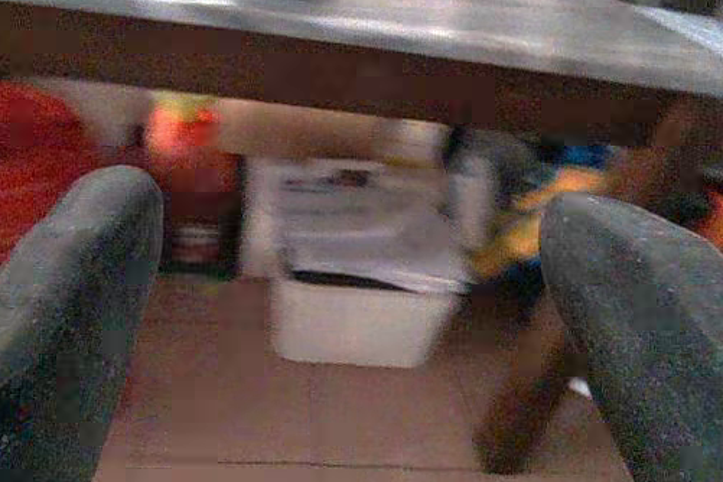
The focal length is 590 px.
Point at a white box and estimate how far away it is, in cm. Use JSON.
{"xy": [361, 308], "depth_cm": 97.0}
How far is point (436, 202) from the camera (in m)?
1.08
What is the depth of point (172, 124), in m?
1.10
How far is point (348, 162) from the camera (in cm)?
107.1
